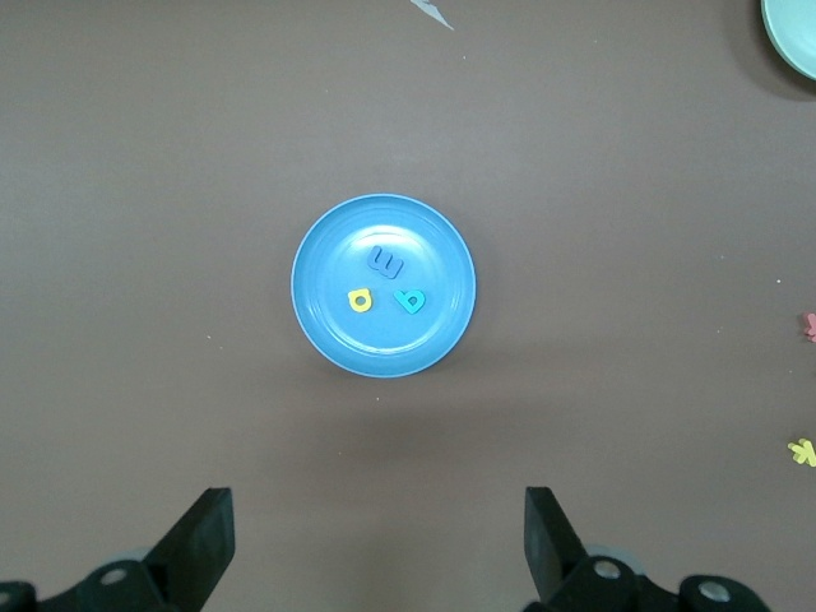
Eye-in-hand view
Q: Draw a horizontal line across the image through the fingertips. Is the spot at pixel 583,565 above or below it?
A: below
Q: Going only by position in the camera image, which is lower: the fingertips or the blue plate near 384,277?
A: the fingertips
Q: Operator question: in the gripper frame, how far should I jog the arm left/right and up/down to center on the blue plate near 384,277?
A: left 2.1 cm; up 6.6 cm
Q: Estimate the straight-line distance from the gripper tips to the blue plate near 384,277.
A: about 39.4 cm
